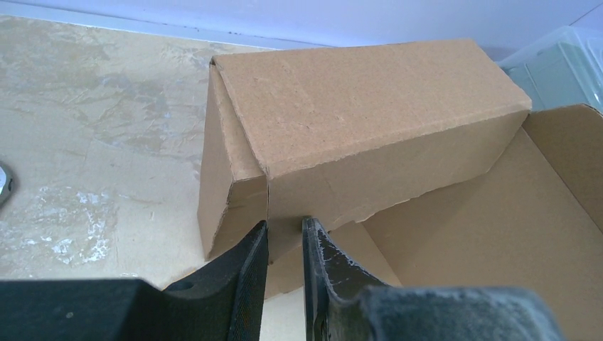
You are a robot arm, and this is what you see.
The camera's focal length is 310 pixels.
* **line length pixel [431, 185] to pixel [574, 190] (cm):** 8
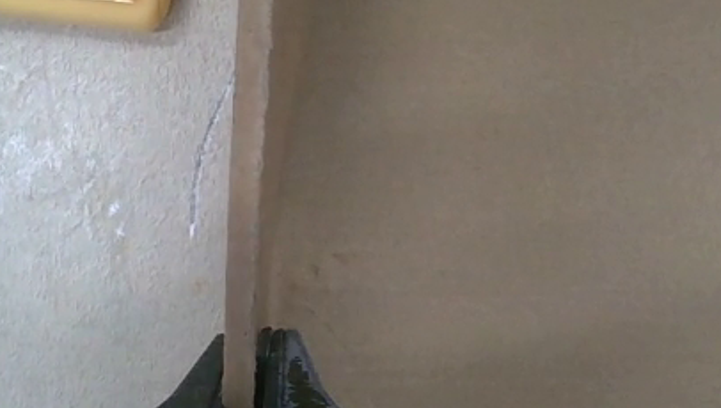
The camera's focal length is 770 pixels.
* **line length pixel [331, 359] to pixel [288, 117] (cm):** 6
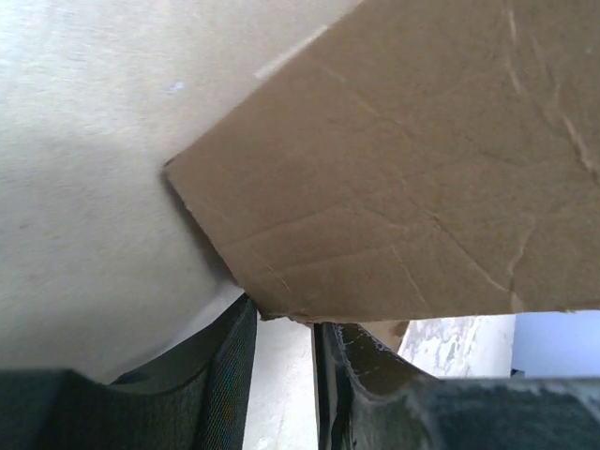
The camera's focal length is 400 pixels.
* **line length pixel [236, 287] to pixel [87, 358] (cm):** 6
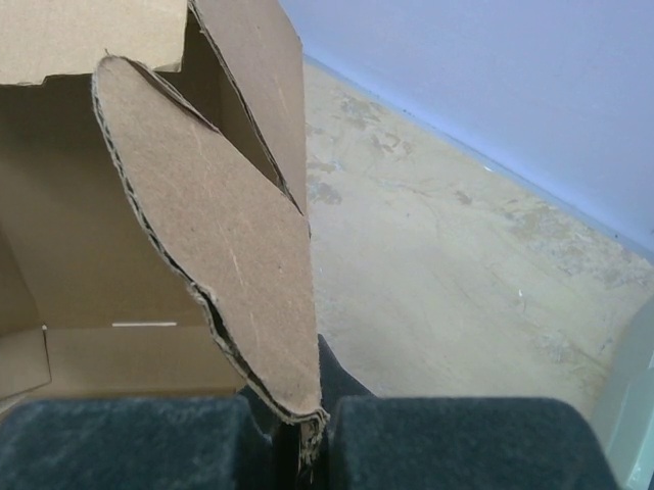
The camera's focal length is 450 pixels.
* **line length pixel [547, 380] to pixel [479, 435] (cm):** 43
